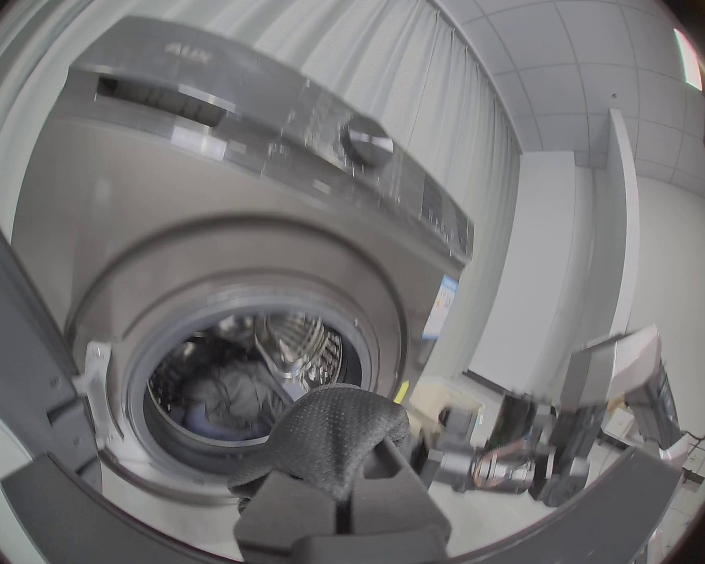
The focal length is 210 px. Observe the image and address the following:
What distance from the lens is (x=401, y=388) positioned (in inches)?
14.47

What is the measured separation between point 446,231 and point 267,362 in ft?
1.689

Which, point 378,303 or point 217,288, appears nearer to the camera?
point 217,288

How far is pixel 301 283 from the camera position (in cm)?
21.4

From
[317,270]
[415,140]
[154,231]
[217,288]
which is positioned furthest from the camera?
[415,140]

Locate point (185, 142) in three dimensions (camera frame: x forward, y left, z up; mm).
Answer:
(116, 126, 109)

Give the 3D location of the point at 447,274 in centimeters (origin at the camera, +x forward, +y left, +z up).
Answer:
(35.9, -16.6, 1.4)

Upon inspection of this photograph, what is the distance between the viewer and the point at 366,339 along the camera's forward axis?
288 mm

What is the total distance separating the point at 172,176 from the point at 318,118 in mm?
138

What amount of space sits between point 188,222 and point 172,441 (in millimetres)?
302

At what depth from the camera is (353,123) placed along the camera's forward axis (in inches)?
7.27

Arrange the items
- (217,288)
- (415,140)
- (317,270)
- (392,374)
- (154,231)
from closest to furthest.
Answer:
(154,231) < (217,288) < (317,270) < (392,374) < (415,140)

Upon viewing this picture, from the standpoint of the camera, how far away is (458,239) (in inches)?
13.73

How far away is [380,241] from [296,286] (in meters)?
0.110

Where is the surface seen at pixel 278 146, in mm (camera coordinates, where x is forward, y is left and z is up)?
(156, 61, 116)

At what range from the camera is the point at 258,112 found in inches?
5.34

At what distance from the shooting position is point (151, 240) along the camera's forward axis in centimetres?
12.3

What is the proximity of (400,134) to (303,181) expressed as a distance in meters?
0.910

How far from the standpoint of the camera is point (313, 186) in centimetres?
18.4

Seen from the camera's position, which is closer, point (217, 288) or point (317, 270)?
point (217, 288)

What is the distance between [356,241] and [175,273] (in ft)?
0.591

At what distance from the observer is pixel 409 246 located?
0.913 ft
